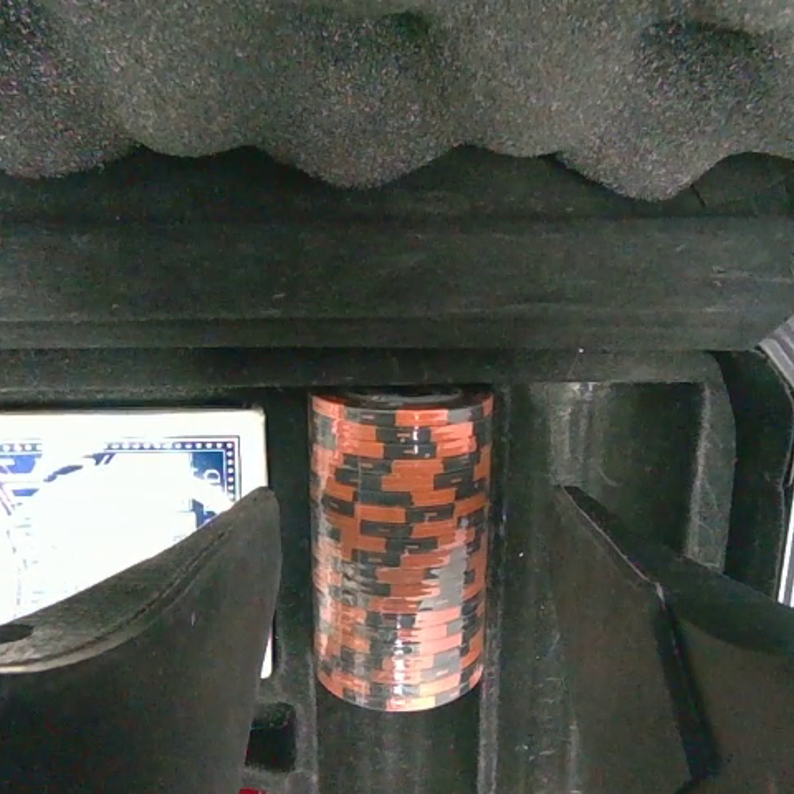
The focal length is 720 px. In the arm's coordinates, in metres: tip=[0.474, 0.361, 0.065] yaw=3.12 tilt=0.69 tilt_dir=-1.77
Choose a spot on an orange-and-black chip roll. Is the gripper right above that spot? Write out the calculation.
Orange-and-black chip roll: at (404, 546)
Where the gripper would land: (414, 496)
Offset right in the picture ≈ -0.004 m
Offset up in the picture ≈ -0.008 m
Picture right, in the arm's axes = (cos(yaw), sin(yaw)) = (cos(3.12), sin(3.12)) = (-1.000, 0.022)
Picture up, in the arm's axes = (-sin(yaw), cos(yaw)) = (-0.022, -1.000)
Move = offset right × picture right + offset up × picture up = -0.004 × (-1.000, 0.022) + (-0.008) × (-0.022, -1.000) = (0.004, 0.008) m
New position = tip + move = (0.474, 0.361) + (0.004, 0.008) = (0.478, 0.369) m
Length of the move = √(0.004² + 0.008²) = 0.009 m
Lined up (within 0.02 m)? 0.009 < 0.02, so yes
